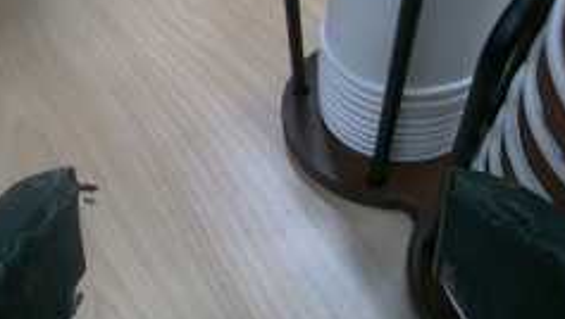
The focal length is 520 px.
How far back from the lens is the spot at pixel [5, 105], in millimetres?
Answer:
About 294 millimetres
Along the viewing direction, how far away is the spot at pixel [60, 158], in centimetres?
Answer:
About 26.8 centimetres
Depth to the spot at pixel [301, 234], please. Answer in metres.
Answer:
About 0.236 metres
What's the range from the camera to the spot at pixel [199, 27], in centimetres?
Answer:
About 32.2 centimetres
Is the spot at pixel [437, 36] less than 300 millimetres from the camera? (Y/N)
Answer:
Y
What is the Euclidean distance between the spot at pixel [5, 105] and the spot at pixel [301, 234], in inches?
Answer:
About 7.7 inches
